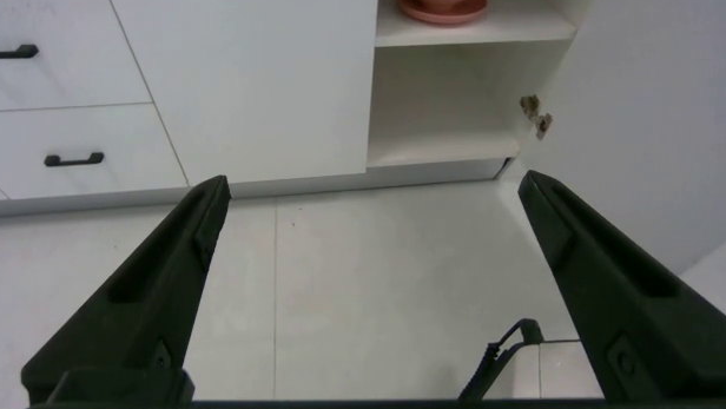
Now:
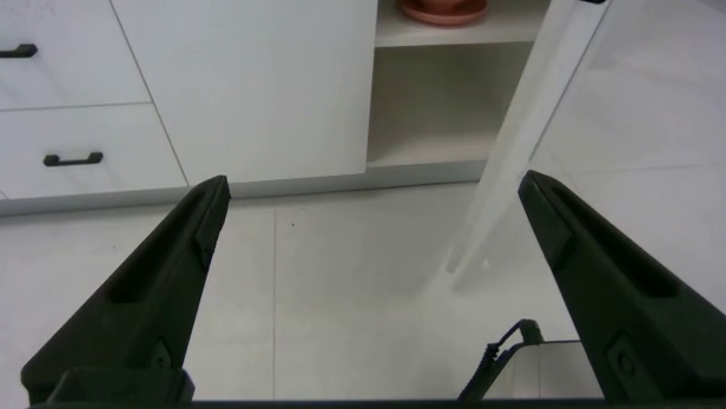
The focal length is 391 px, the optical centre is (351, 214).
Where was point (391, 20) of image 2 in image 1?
[391, 20]
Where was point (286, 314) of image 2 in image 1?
[288, 314]
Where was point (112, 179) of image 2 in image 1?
[113, 180]
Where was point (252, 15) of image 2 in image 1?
[253, 15]
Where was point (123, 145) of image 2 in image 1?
[123, 145]
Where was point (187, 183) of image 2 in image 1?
[188, 183]
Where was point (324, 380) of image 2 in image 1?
[325, 380]
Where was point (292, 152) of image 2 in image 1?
[293, 152]
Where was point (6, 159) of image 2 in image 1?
[7, 160]
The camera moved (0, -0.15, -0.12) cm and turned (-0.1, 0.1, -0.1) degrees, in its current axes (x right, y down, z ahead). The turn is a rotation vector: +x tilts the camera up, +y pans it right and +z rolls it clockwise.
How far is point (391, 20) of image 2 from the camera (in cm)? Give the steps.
In image 1: (391, 20)
Lens distortion: small
Without the rotation = (391, 20) rotated by (0.1, -0.1, 0.1) degrees = (391, 19)
Disparity in y = 19 - 20 = -1 px, too small to triangulate
Depth by eye ≈ 66.9 cm
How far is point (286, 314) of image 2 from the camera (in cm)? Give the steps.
In image 1: (288, 314)
Lens distortion: small
Without the rotation = (288, 314) rotated by (0.1, -0.1, 0.1) degrees = (287, 313)
Disparity in x = 287 - 286 = 1 px, too small to triangulate
Depth by eye ≈ 72.9 cm
